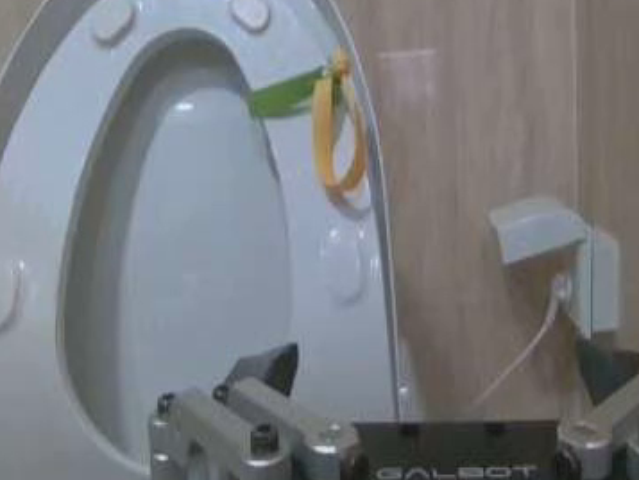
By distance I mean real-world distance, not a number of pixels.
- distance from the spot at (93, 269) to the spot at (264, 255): 157 mm
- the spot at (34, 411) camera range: 538 mm
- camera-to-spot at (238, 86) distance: 594 mm
